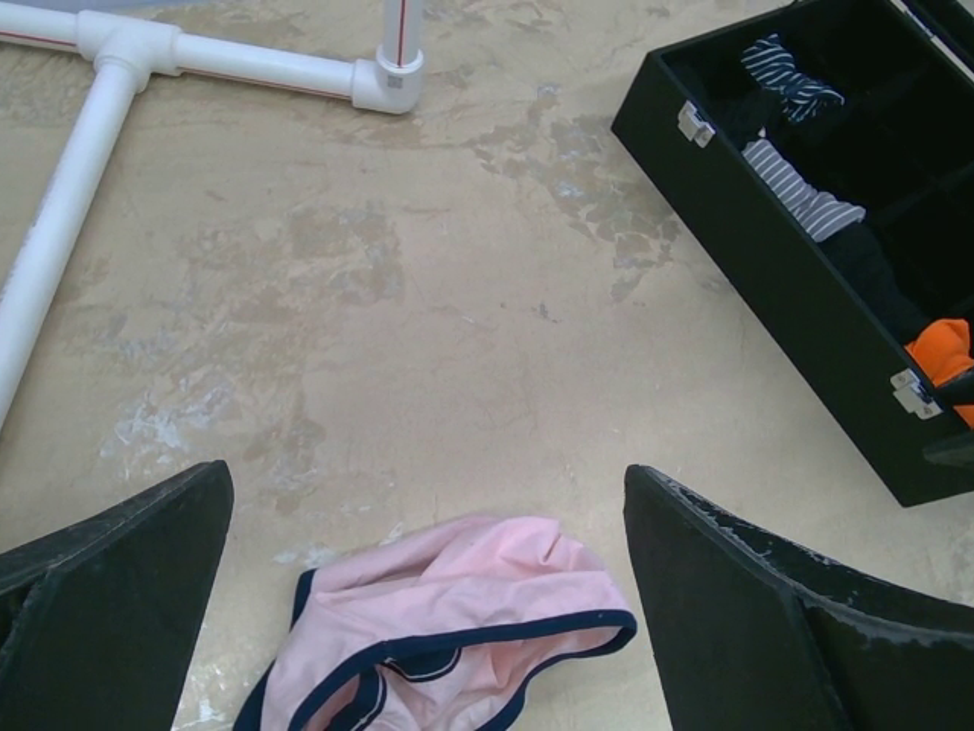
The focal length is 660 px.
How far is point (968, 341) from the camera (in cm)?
42.7
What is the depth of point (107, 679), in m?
0.095
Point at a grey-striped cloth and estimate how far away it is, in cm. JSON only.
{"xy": [822, 213], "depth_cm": 45.0}
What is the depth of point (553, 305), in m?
0.458
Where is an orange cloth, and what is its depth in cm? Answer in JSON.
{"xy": [939, 349], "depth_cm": 41.9}
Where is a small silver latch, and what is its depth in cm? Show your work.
Pixel: (912, 396)
Opposite edges: (897, 373), (928, 418)
Size in pixels = sqrt((928 - 897)**2 + (418 - 373)**2) = 55 px
Real size ~ 3.1 cm
Depth = focal length * real size / size in pixels = 660 * 3.1 / 55 = 37.2 cm
